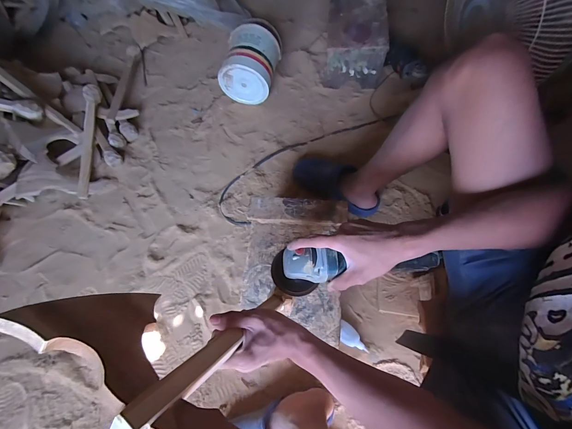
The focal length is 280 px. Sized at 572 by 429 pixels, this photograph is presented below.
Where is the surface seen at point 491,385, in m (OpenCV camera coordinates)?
(0.268, 0.224, 0.360)

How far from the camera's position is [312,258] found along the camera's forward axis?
1.441ft

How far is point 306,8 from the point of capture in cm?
122.9

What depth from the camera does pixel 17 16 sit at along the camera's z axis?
3.231ft

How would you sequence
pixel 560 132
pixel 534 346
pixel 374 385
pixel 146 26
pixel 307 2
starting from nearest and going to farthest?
1. pixel 534 346
2. pixel 374 385
3. pixel 560 132
4. pixel 146 26
5. pixel 307 2

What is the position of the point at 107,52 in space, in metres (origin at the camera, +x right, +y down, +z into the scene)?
(-0.717, -0.650, 1.109)

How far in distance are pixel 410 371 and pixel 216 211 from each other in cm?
65.5

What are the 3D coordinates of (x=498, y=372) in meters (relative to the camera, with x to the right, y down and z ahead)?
(0.279, 0.207, 0.361)

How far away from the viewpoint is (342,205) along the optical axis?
2.117 feet

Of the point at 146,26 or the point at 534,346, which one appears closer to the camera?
the point at 534,346

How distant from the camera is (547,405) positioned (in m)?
0.265

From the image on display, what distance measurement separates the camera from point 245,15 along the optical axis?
3.596 ft

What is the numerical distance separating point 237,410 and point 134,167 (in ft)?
2.560

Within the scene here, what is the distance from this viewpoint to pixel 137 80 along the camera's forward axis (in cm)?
103.2

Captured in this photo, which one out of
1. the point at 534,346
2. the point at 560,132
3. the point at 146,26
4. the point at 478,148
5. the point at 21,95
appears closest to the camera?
the point at 534,346

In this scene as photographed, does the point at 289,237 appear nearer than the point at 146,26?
Yes

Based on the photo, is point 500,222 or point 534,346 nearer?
point 534,346

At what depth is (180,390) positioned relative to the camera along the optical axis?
0.865 feet

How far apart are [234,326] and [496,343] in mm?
360

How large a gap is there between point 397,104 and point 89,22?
1257 mm

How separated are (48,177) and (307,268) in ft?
2.832

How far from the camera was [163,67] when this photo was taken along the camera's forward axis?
3.534 feet

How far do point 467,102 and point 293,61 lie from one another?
2.804 feet
